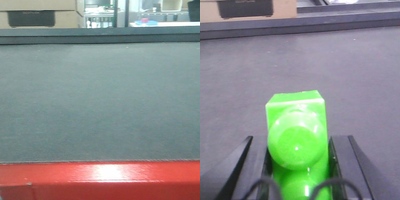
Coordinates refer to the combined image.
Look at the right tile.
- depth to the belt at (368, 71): 0.767 m
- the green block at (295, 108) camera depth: 0.111 m
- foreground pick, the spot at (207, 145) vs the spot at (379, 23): the spot at (207, 145)
